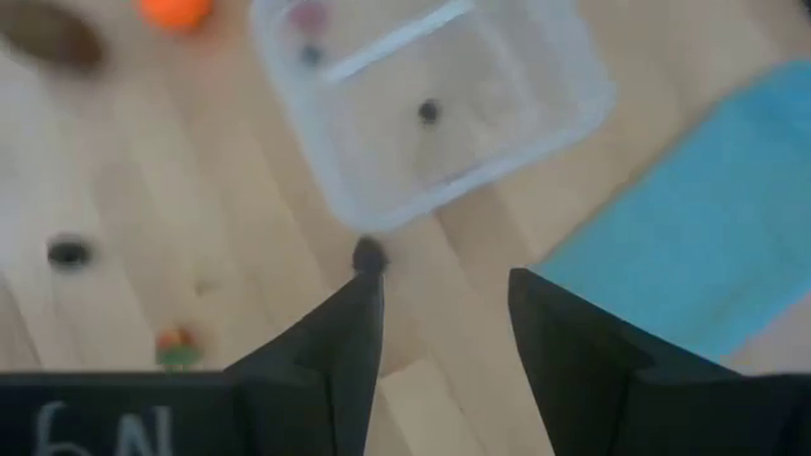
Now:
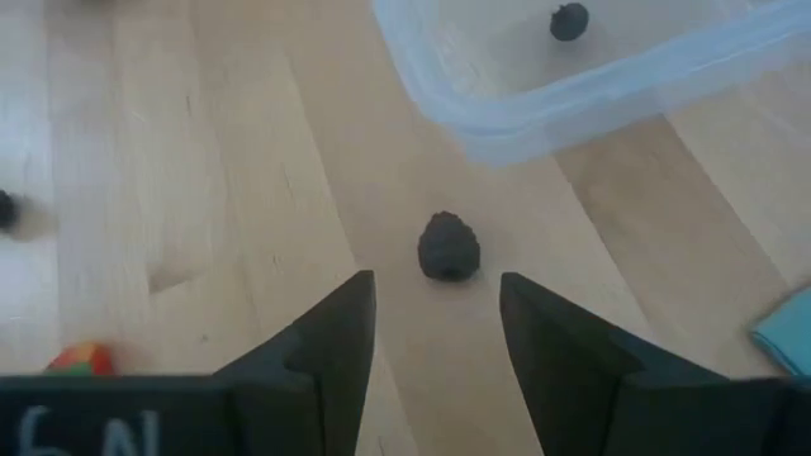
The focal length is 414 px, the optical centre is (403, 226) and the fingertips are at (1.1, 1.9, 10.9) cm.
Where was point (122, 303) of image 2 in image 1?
[180, 302]
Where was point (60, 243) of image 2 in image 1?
[125, 269]
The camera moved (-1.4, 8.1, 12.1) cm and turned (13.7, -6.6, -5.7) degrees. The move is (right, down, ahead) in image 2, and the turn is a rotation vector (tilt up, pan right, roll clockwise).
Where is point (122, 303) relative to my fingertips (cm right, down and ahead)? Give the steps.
In image 1: (180, 302)
Lens distortion: small
Corrected for the turn = (180, 302) rotated by (-13.7, 6.6, 5.7) degrees = (214, 382)
Parallax in x = 214 - 122 = 92 px
Pixels from centre = 214 - 403 = -189 px
Depth = (focal length * move right - pixels from centre * move ahead) / parallax = (414 * (-1.4) - (-189) * 12.1) / 92 = (-579.6 - (-2286.9)) / 92 = 1707.3 / 92 = 18.6 cm
Right of the camera ~ -12.8 cm
Down from the camera ~ 3.5 cm
Offset = (right, down, depth) - fingertips = (-12.8, 3.5, 18.6) - (1.1, 1.9, 10.9) = (-13.9, 1.6, 7.7) cm
If I closed now, would that point be between the fingertips? no
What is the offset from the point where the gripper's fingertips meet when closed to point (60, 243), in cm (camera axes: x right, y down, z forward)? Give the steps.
In image 1: (125, 269)
Lens distortion: small
Corrected for the turn = (125, 269) rotated by (-13.7, 6.6, 5.7) degrees = (171, 341)
Parallax in x = 171 - 60 = 111 px
Pixels from centre = 171 - 403 = -232 px
Depth = (focal length * move right - pixels from centre * move ahead) / parallax = (414 * (-1.4) - (-232) * 12.1) / 111 = (-579.6 - (-2807.2)) / 111 = 2227.6 / 111 = 20.1 cm
Right of the camera ~ -16.9 cm
Down from the camera ~ 0.9 cm
Offset = (right, down, depth) - fingertips = (-16.9, 0.9, 20.1) - (1.1, 1.9, 10.9) = (-18.0, -1.0, 9.2) cm
If I closed now, would that point be between the fingertips? no
